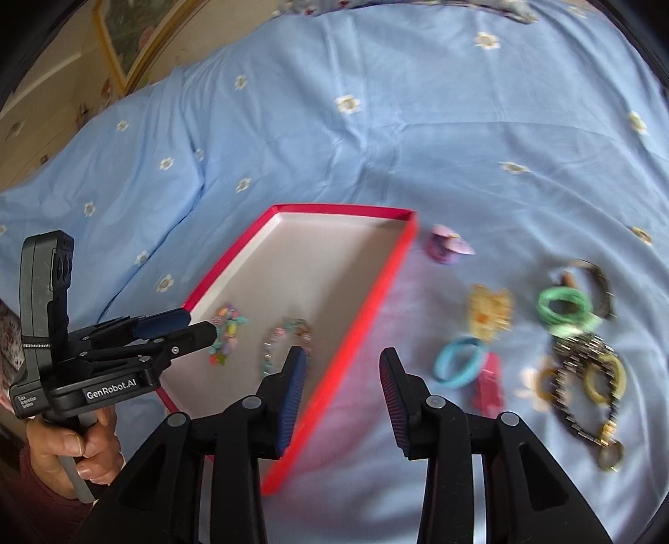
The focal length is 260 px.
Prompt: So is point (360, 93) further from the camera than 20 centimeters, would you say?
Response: Yes

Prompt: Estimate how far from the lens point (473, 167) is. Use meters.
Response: 0.314 meters

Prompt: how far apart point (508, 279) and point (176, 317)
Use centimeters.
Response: 29.8 centimeters

